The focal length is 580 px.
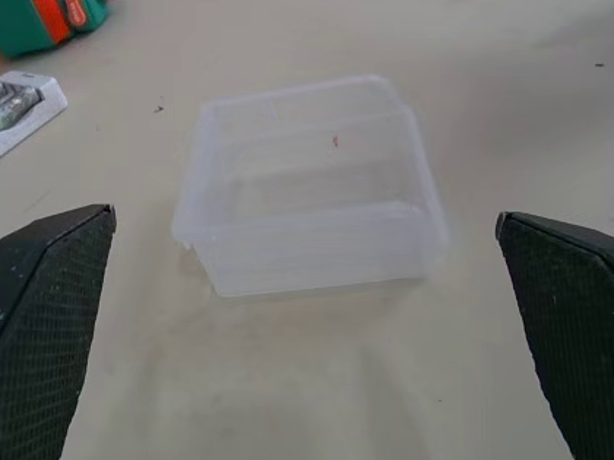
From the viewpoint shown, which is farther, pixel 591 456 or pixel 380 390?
pixel 380 390

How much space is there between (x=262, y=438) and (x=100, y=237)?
0.14 metres

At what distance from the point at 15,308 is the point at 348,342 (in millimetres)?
179

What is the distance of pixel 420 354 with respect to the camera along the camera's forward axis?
0.727 ft

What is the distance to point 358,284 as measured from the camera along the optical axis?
25.2 cm

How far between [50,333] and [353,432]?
15.1 centimetres

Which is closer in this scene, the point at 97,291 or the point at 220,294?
the point at 97,291

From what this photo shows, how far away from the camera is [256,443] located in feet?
0.68

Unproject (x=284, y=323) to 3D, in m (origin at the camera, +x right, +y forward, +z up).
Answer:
(-0.010, 0.245, -0.039)

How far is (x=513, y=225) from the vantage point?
10.1 centimetres

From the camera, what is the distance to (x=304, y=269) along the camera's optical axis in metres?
0.25

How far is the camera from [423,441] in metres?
0.20

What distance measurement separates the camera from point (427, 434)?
0.20m

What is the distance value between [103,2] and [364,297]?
42.8 centimetres

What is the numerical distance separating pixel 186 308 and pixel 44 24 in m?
0.36

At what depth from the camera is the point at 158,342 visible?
0.825 feet

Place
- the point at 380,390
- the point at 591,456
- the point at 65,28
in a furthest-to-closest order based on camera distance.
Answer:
the point at 65,28 > the point at 380,390 > the point at 591,456

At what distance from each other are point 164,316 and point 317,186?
10.2 cm

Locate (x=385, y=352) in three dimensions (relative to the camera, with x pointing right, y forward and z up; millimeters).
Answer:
(29, 226, -47)

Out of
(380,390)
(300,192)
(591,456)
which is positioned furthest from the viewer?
(300,192)

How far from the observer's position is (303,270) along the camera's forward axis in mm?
254

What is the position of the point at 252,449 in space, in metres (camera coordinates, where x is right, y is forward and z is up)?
(-0.020, 0.206, -0.077)

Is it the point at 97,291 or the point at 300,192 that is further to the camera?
the point at 300,192
